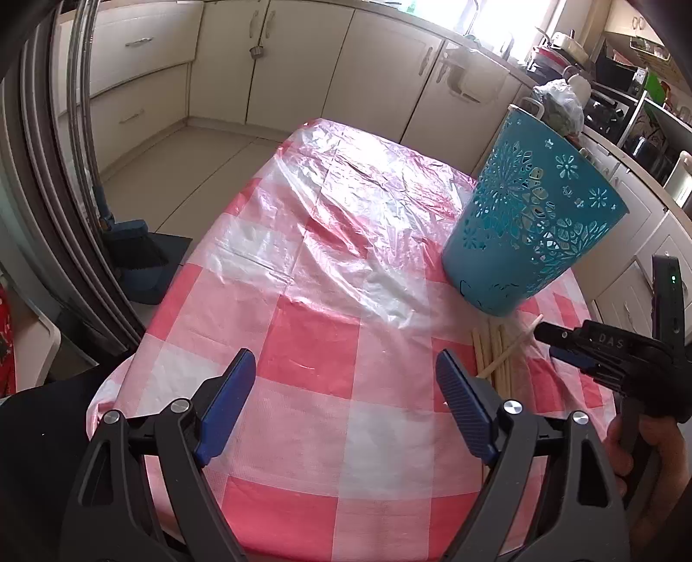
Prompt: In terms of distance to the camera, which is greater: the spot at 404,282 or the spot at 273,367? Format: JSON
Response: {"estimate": "spot at 404,282"}

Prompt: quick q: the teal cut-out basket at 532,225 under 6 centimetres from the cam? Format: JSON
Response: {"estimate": false}

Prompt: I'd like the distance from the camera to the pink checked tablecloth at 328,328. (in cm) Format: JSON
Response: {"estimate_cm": 16.4}

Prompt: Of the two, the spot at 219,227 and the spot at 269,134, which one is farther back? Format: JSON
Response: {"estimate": "spot at 269,134"}

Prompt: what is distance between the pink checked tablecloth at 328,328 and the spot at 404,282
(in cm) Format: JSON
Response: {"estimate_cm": 7.8}

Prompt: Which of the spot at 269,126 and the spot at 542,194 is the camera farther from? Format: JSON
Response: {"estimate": "spot at 269,126"}

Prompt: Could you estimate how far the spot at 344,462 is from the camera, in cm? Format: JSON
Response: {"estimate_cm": 11.4}

